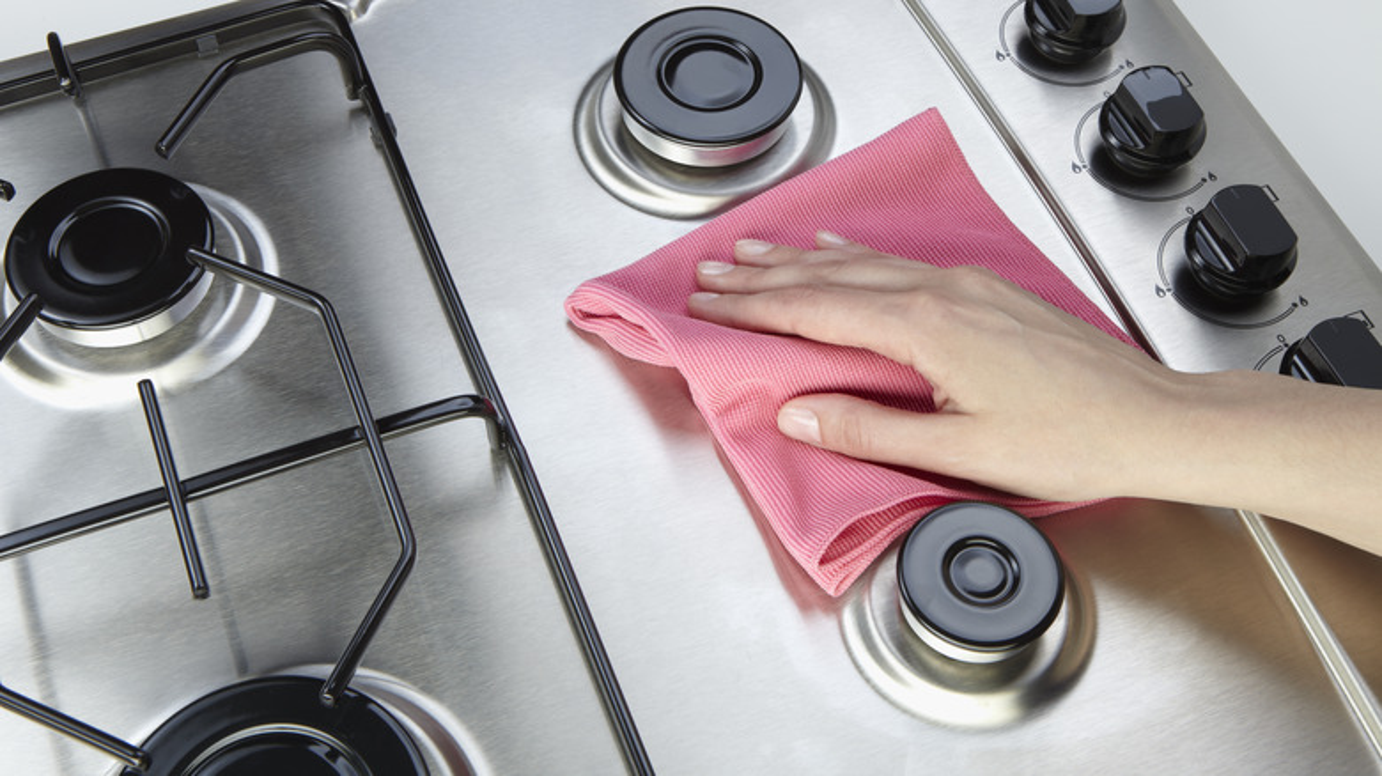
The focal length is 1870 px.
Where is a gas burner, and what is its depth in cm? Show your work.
Location: (702, 114)
Endpoints: (576, 137), (828, 94)
Apparent size = sqrt((828 - 576)^2 + (137 - 94)^2) = 256 px
Real size ≈ 9.5 cm
Distance from the camera = focal length * real size / apparent size = 1870 * 9.5 / 256 = 69.4 cm
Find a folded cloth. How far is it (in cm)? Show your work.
Location: (778, 371)
Endpoints: (746, 488), (938, 116)
Apparent size = sqrt((938 - 746)^2 + (488 - 116)^2) = 419 px
Real size ≈ 14.4 cm
Distance from the camera = focal length * real size / apparent size = 1870 * 14.4 / 419 = 64.3 cm
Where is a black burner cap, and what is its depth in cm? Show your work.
Location: (707, 77)
Endpoints: (615, 73), (799, 80)
Apparent size = sqrt((799 - 615)^2 + (80 - 73)^2) = 184 px
Real size ≈ 6.9 cm
Distance from the camera = focal length * real size / apparent size = 1870 * 6.9 / 184 = 70.1 cm
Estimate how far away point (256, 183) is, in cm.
68.8
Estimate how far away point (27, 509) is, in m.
0.623
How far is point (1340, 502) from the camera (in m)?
0.623
